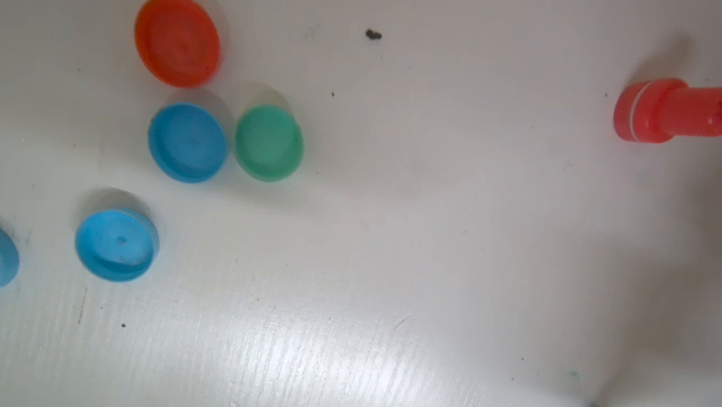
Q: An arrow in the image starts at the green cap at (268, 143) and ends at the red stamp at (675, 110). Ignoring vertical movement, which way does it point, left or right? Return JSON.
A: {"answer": "right"}
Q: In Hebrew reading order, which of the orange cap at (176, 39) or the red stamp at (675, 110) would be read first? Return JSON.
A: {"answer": "the red stamp"}
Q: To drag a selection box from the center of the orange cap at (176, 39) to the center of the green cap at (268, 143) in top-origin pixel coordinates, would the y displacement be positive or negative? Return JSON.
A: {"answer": "positive"}
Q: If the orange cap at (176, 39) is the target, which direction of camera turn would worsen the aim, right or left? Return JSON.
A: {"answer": "right"}
